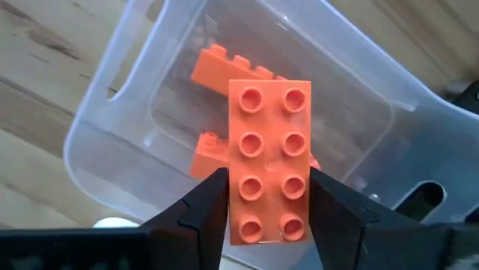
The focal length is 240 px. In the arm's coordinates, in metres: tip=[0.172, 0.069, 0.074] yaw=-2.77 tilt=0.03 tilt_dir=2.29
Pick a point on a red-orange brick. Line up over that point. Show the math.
Red-orange brick: at (269, 162)
Where the gripper would land: (266, 177)
Error right in the picture ≈ -0.001 m
Error up in the picture ≈ 0.014 m
Picture right, in the arm's axes = (cos(yaw), sin(yaw)) = (cos(-2.77), sin(-2.77)) = (-0.932, -0.363)
Picture up, in the arm's axes = (-sin(yaw), cos(yaw)) = (0.363, -0.932)
Move = error right × picture right + error up × picture up = -0.001 × (-0.932, -0.363) + 0.014 × (0.363, -0.932) = (0.006, -0.013) m
Target = tip + move = (0.172, 0.069) + (0.006, -0.013) = (0.178, 0.056) m
Distance to move = √(0.006² + (-0.013)²) = 0.014 m
Lined up before moving (within 0.02 m)? 0.014 < 0.02, so yes
